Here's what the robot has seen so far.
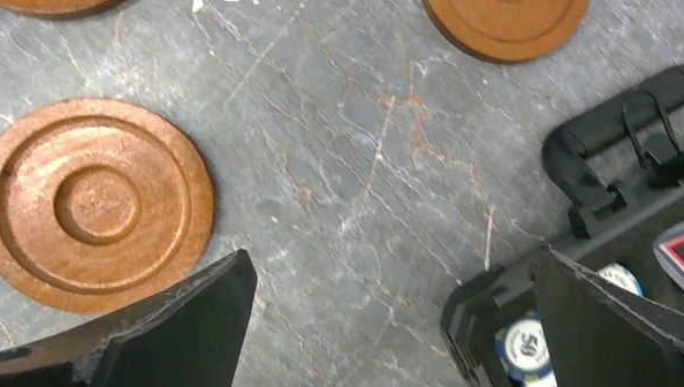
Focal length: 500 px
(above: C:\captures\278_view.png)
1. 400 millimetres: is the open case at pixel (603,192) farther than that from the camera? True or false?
false
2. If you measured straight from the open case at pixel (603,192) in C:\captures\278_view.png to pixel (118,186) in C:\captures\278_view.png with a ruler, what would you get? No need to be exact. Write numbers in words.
two hundred sixty millimetres
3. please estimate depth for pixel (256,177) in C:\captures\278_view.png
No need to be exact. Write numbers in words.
two hundred eighty-one millimetres
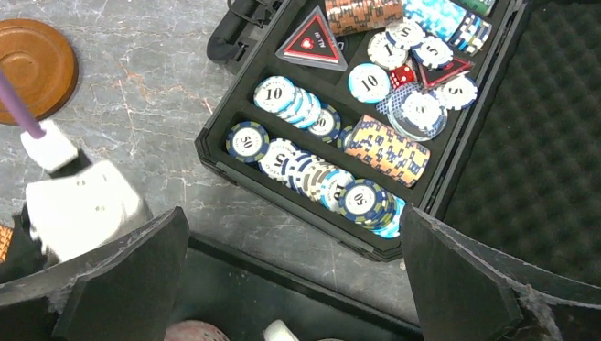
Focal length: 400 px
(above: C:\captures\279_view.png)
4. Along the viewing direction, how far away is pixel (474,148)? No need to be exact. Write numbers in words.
three hundred seventy-nine millimetres
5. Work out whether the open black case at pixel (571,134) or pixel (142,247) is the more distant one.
the open black case at pixel (571,134)
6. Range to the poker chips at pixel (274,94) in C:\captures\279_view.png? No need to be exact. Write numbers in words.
three hundred seventy-one millimetres
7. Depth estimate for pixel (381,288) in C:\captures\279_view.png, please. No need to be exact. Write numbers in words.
three hundred eighty-eight millimetres
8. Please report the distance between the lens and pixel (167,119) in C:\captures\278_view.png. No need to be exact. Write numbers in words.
two hundred seventy-seven millimetres
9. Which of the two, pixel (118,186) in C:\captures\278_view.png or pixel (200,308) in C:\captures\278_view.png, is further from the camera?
pixel (118,186) in C:\captures\278_view.png
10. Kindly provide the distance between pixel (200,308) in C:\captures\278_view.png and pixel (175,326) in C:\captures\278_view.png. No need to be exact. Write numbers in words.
twelve millimetres
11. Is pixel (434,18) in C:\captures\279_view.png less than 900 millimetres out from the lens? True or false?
true
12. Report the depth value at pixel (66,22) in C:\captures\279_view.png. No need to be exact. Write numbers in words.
four hundred ten millimetres
